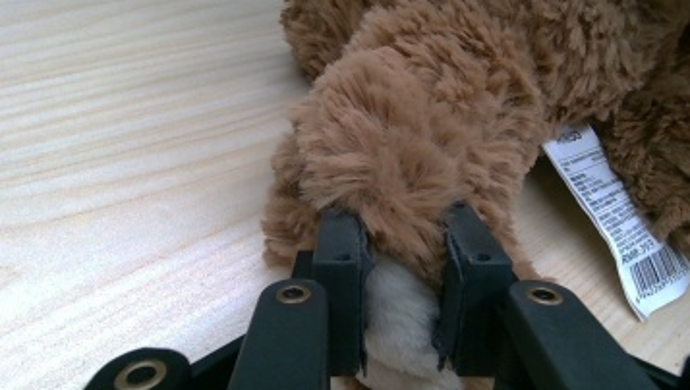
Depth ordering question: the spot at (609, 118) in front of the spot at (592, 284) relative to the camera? No.
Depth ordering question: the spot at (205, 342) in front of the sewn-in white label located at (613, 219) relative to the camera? Yes.
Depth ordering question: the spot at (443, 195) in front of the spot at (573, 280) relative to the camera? Yes.
